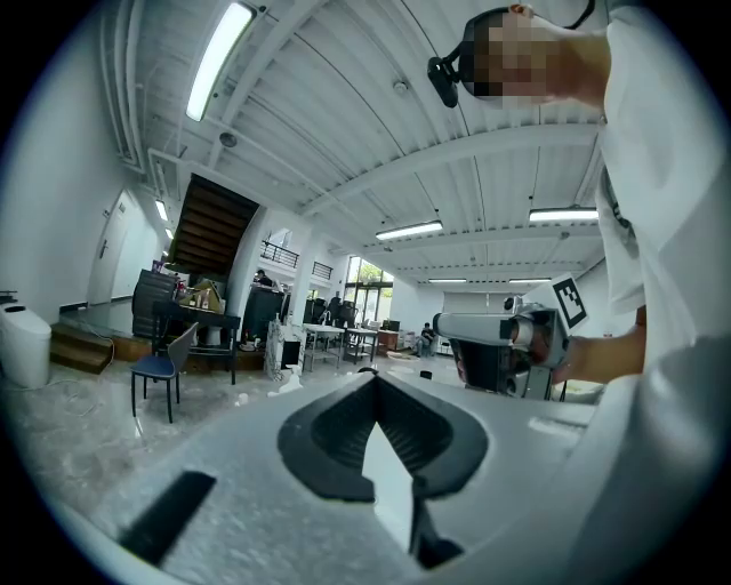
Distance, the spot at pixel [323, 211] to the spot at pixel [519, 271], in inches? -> Estimated: 196.9 inches.
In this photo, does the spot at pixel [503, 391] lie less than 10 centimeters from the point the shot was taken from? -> no
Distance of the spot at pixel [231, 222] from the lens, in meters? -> Roughly 2.658 meters from the viewpoint.
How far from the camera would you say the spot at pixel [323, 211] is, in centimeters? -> The depth is 306.9 centimeters.
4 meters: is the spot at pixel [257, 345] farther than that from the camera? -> no
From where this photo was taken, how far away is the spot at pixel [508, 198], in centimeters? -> It's 183.1 centimeters away.
